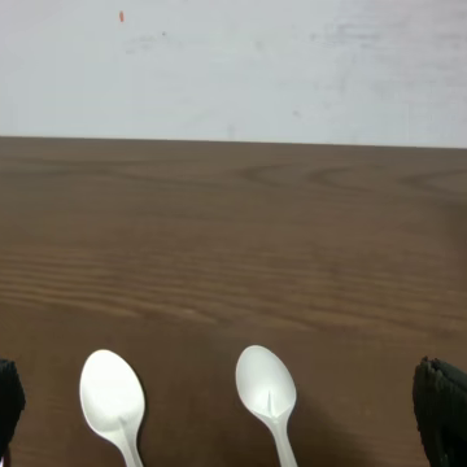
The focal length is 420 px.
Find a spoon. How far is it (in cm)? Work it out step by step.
Location: (262, 374)
Opposite edges: (257, 416), (296, 392)
Apparent size = sqrt((296 - 257)^2 + (416 - 392)^2) = 46 px
True size: about 3.0 cm
Depth = focal length * true size / apparent size = 420 * 3.0 / 46 = 27.4 cm
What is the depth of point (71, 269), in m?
0.383
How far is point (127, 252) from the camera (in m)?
0.401
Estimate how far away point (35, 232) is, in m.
0.432
